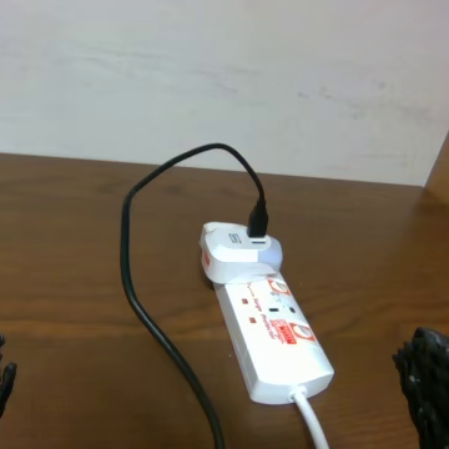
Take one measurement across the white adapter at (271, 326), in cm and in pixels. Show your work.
Actual size ≈ 16.6 cm
Endpoints: (234, 224), (303, 414)
Size in pixels = √((303 - 234)² + (414 - 224)²) = 202 px
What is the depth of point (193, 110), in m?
0.586
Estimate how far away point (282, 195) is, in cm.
60.0
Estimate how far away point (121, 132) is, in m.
0.586
